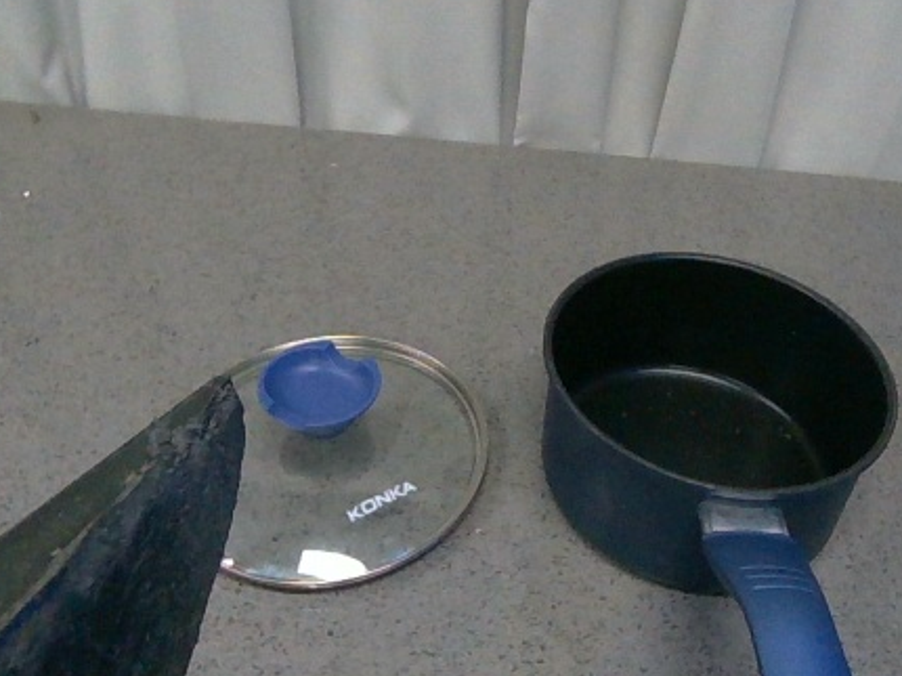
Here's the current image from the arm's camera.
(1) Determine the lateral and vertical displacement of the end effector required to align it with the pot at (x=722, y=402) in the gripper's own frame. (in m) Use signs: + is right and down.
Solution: 0.114, 0.250
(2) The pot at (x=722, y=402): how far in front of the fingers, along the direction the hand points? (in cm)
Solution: 29.9
